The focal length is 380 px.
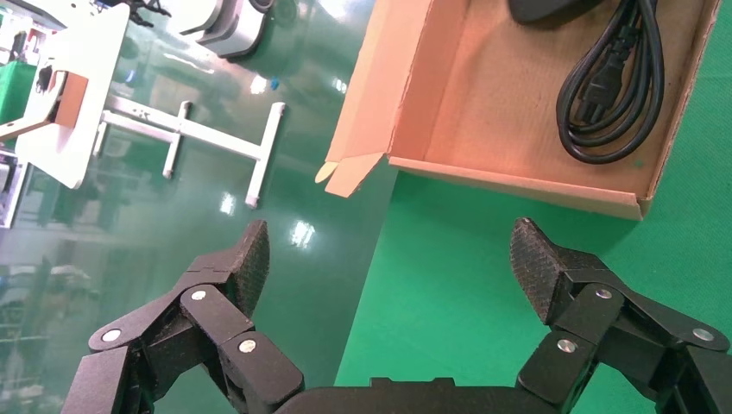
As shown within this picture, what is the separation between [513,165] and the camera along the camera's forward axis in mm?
303

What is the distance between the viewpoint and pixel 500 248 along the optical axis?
0.995 ft

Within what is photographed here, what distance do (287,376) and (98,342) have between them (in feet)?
0.162

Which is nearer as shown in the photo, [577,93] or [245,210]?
[577,93]

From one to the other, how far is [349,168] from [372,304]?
0.490 feet

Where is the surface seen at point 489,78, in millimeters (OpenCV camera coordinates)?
(107, -116, 327)

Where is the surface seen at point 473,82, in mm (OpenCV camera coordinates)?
(96, -117, 337)

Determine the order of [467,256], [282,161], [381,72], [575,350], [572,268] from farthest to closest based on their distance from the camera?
[282,161] → [381,72] → [467,256] → [572,268] → [575,350]

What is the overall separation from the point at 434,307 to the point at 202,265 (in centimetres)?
25.0

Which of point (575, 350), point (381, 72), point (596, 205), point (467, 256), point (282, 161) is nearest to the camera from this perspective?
point (575, 350)

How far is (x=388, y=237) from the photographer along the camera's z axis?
14.87 inches

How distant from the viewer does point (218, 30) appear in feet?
6.722

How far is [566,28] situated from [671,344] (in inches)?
10.97

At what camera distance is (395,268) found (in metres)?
0.367

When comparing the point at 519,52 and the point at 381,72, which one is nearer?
the point at 519,52

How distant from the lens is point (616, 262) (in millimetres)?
250

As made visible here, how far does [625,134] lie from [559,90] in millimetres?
54

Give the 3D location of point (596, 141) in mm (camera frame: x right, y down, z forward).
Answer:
(157, -48, 254)

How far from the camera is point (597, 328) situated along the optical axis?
8.9 centimetres

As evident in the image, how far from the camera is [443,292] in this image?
33.1 cm

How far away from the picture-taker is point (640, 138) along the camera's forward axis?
9.23 inches

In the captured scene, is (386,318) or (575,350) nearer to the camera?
(575,350)

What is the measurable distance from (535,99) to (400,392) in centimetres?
28.9
